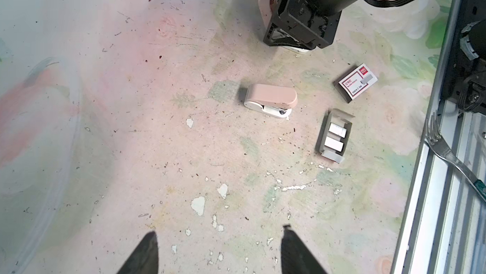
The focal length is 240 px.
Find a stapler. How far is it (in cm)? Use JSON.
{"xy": [273, 100], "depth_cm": 29.3}
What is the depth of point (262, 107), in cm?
31.8
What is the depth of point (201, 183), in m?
0.308
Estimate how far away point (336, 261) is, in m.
0.294
